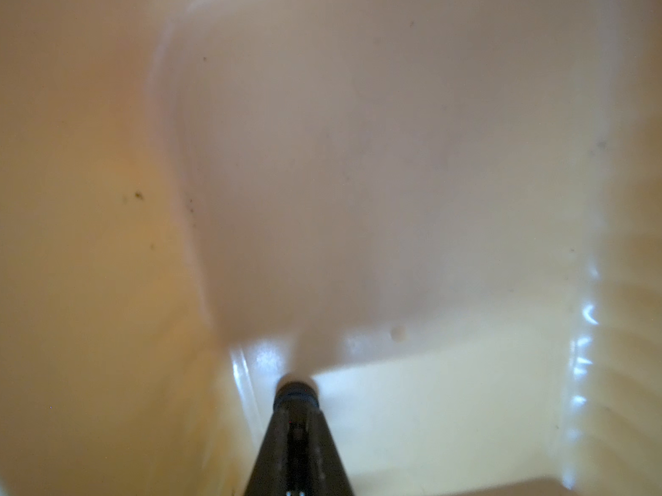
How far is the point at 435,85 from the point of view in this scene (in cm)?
8.7

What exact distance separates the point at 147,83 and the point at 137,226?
3.8 cm

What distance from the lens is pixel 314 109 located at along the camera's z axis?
85 millimetres

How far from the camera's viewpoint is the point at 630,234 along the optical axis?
0.099 m

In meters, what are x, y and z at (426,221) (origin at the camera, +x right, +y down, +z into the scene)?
(0.030, -0.008, 0.097)

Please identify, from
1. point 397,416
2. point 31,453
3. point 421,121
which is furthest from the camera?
point 397,416

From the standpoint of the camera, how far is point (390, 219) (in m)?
0.095

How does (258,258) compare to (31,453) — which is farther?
(258,258)

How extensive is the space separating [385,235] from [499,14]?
0.062 meters

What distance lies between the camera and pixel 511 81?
89 mm

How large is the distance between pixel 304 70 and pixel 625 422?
0.504ft

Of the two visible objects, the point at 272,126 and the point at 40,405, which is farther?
the point at 272,126

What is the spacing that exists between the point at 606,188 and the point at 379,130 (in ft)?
0.236

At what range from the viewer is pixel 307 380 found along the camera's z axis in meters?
0.107

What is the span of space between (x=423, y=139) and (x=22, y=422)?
0.108 meters

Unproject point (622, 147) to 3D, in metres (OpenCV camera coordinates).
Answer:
(0.083, -0.027, 0.095)

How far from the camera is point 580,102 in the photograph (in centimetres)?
9.3

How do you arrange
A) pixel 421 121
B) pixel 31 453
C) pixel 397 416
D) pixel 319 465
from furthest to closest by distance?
pixel 397 416 > pixel 421 121 > pixel 319 465 > pixel 31 453

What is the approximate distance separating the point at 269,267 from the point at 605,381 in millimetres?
126

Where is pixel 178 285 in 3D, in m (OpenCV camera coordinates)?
(-0.049, 0.011, 0.084)

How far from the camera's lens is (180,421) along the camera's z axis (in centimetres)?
7.6

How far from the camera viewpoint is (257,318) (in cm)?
9.8
